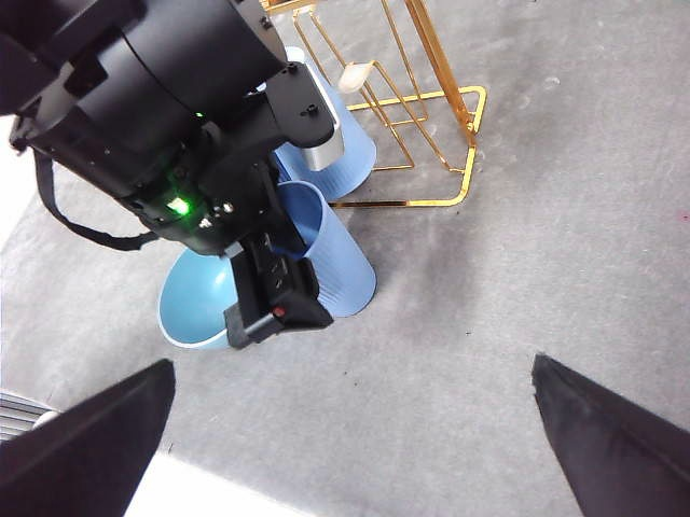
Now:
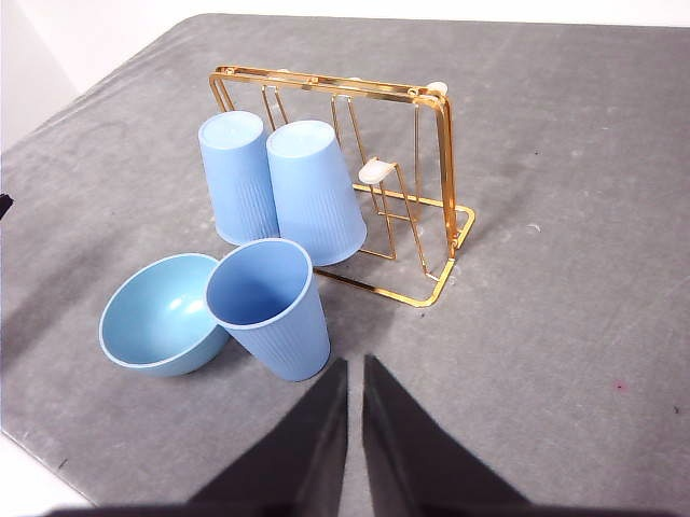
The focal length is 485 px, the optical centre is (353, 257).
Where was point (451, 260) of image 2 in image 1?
[472, 146]
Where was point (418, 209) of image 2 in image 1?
[423, 107]
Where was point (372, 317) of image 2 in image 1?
[407, 231]
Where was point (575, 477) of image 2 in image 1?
[657, 324]
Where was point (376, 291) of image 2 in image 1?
[405, 204]
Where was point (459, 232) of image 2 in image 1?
[473, 114]
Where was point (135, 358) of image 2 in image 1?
[201, 335]
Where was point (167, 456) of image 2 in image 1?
[257, 415]
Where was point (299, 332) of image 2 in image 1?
[332, 266]
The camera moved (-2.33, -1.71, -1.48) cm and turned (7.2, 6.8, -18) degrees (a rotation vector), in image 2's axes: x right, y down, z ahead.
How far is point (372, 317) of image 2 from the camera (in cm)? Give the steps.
In image 1: (407, 231)
Lens distortion: small
Corrected for the turn = (407, 231) rotated by (-7.2, -6.8, 18) degrees = (346, 300)
Parallax in x = 346 - 372 = -26 px
Pixels from centre = 346 - 353 = -7 px
Depth = (focal length · move right - pixels from centre · move ahead) / parallax = (485 · (-2.33) - (-7) · (-1.48)) / (-26) = (-1130.05 - 10.36) / (-26) = -1140.41 / (-26) = 43.9 cm
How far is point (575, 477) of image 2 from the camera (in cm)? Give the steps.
In image 1: (657, 324)
Lens distortion: small
Corrected for the turn = (657, 324) rotated by (-7.2, -6.8, 18) degrees = (549, 461)
Parallax in x = 549 - 575 = -26 px
Pixels from centre = 549 - 353 = 196 px
Depth = (focal length · move right - pixels from centre · move ahead) / parallax = (485 · (-2.33) - 196 · (-1.48)) / (-26) = (-1130.05 - (-290.08)) / (-26) = -839.97 / (-26) = 32.3 cm
